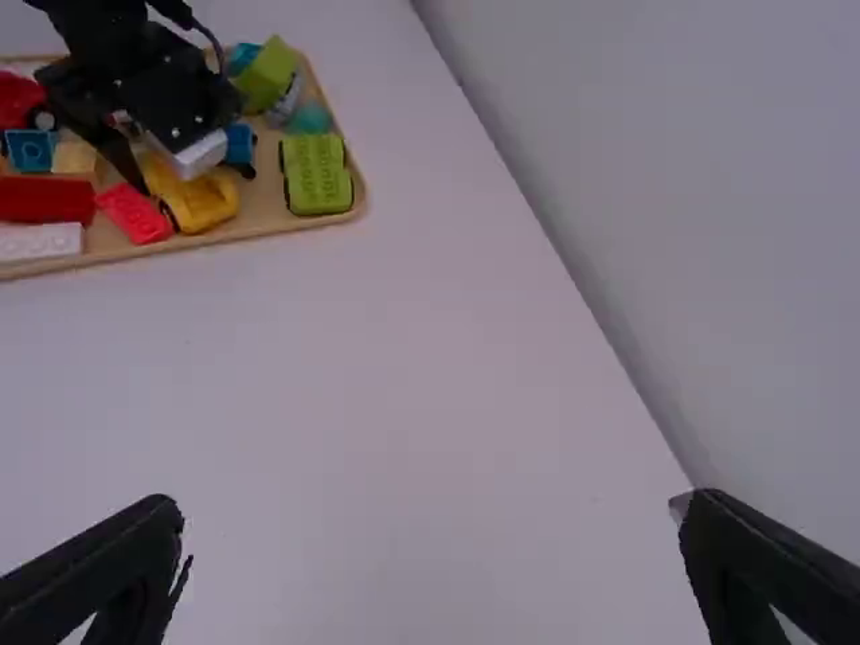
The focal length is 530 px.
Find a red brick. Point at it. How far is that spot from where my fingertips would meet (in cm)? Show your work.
Where the fingertips would meet: at (435, 522), depth: about 9.5 cm
Red brick: at (132, 211), depth: about 43.5 cm
Ahead = object depth - fingertip depth = 43.5 - 9.5 = 34.0 cm
Right of the fingertips: about -25.0 cm
Down from the fingertips: about -13.2 cm
Straight-line distance = sqrt(ahead^2 + right^2 + down^2) = sqrt(34.0^2 + (-25.0)^2 + (-13.2)^2) = 44.2 cm
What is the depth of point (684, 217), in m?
0.410
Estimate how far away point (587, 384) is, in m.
0.452
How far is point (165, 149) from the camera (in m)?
0.370
